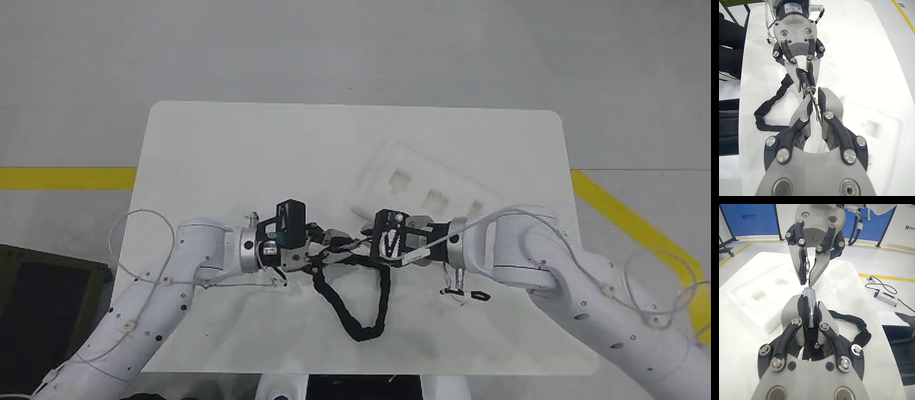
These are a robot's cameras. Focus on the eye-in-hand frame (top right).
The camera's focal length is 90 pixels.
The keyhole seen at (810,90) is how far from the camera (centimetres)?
13.5 centimetres
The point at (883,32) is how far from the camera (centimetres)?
35.2 centimetres
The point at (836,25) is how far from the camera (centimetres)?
34.9 centimetres
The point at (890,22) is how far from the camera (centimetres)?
121.2 centimetres
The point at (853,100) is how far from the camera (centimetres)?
24.8 centimetres
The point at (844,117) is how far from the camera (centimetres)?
24.1 centimetres
